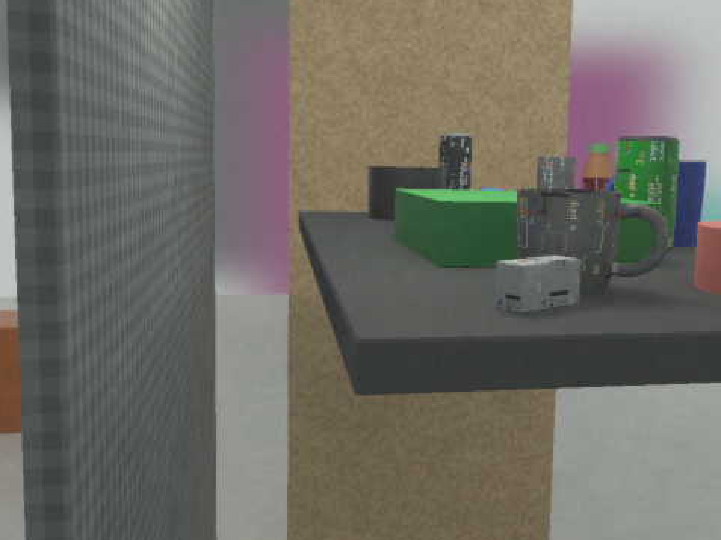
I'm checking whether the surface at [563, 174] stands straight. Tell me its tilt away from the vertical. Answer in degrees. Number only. 0
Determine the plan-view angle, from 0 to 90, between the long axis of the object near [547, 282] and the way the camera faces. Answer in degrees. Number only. 54
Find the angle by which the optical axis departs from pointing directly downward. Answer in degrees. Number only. 82
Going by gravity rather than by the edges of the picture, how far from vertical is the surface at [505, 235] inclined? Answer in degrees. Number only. 0
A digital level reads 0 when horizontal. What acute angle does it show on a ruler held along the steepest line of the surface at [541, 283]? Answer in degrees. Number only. 90
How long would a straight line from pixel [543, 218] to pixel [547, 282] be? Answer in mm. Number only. 63
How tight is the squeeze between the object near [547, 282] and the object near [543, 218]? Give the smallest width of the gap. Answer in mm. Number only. 11
